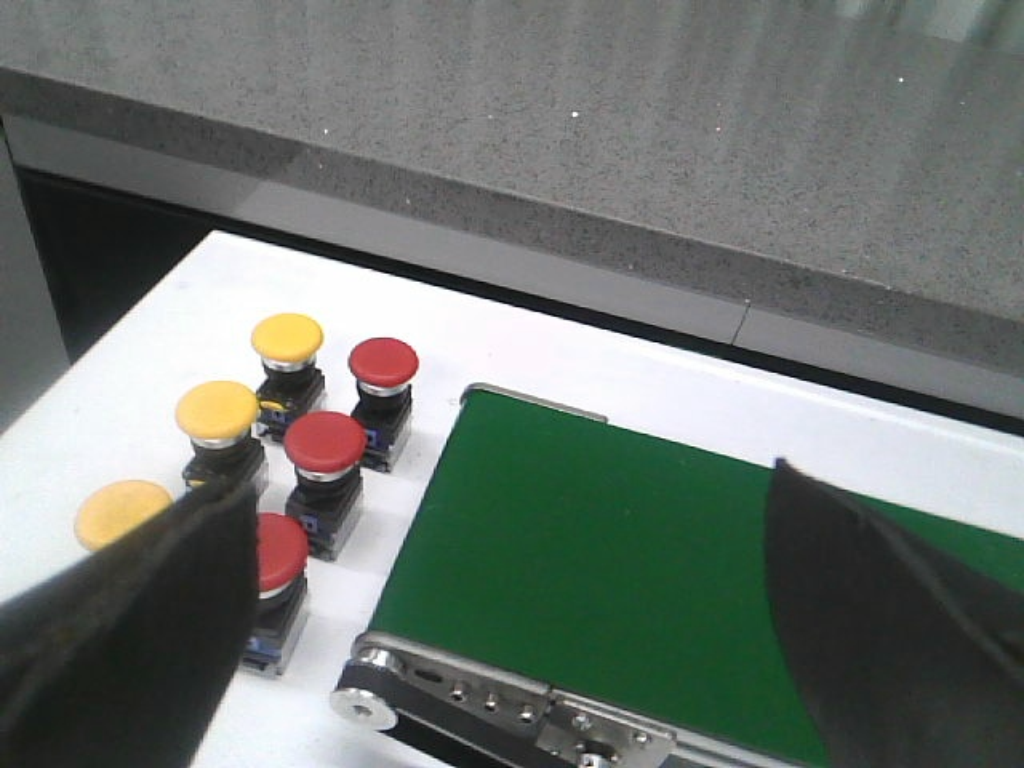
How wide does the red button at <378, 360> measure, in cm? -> 3.7
